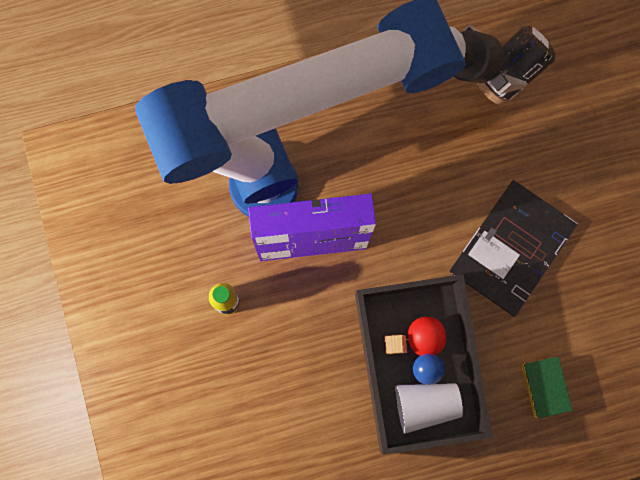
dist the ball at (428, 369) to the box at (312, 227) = 0.36 m
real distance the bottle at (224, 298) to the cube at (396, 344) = 0.33 m
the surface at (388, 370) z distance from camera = 1.73 m
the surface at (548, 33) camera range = 1.85 m
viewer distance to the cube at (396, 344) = 1.67 m
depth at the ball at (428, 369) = 1.64 m
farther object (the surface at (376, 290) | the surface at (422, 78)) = The surface at (376, 290)
